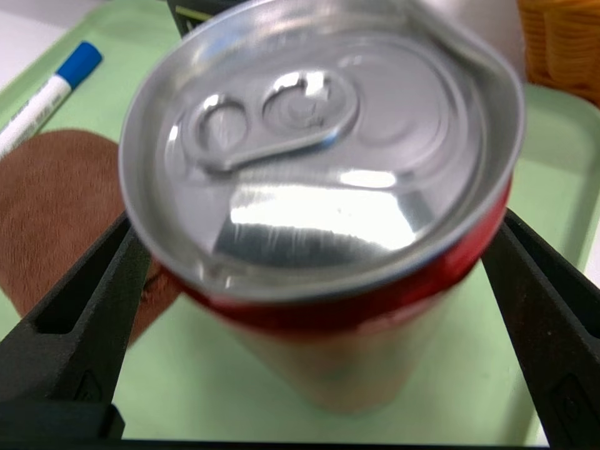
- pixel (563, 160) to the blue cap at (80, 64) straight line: 12.8 inches
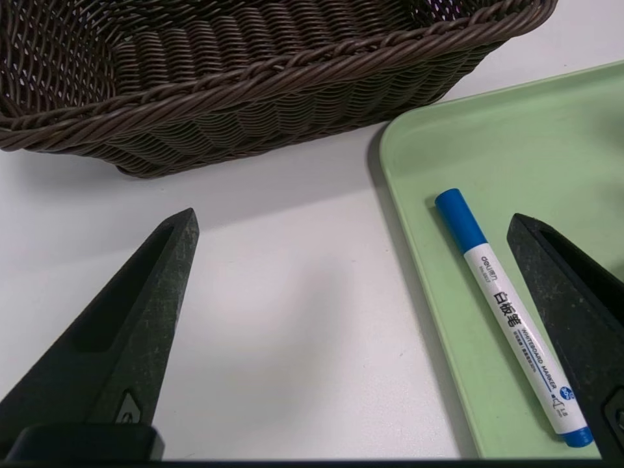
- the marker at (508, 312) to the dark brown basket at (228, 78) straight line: 7.1 inches
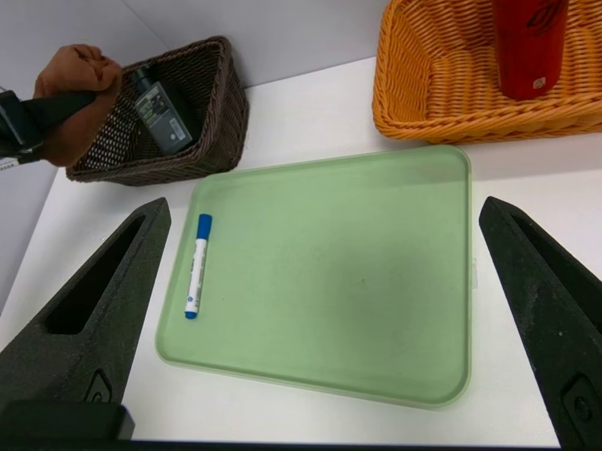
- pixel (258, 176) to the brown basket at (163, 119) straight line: 6.7 inches
